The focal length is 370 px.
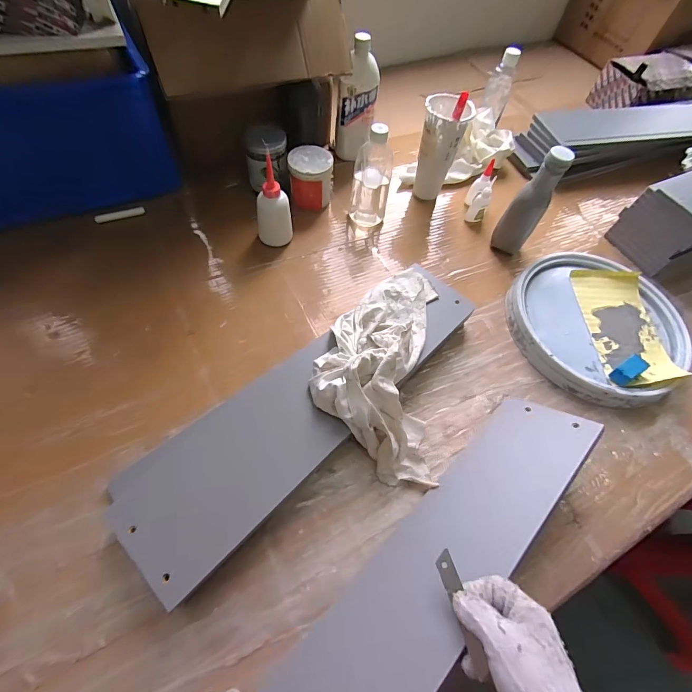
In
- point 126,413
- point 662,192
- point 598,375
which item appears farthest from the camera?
point 662,192

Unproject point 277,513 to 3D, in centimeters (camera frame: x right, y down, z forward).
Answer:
(-8.7, 21.3, 47.4)

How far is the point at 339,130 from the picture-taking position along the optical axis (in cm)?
82.8

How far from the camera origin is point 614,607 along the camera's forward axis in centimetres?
119.7

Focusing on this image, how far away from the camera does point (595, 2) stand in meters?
1.279

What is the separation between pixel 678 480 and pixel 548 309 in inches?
12.42

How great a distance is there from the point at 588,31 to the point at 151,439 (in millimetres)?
1846

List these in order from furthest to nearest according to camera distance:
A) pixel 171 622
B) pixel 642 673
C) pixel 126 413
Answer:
pixel 642 673 > pixel 126 413 > pixel 171 622

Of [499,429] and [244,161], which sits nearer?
[499,429]

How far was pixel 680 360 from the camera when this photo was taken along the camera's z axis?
2.096 feet

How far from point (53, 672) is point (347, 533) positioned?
1.061 feet

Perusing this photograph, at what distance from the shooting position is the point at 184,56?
0.605 m

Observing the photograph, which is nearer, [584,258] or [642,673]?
[584,258]

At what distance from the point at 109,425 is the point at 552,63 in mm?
1807

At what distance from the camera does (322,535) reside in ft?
1.520

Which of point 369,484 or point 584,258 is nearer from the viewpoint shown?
point 369,484

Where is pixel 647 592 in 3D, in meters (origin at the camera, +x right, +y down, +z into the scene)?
(0.936, 0.764, 1.162)

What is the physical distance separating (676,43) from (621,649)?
1952 millimetres

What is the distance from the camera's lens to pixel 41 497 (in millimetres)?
454

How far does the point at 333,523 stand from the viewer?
471 mm

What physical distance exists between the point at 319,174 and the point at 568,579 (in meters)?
0.740

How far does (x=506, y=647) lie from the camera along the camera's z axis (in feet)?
0.984

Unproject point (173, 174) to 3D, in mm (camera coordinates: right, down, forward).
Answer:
(-346, -342, 749)
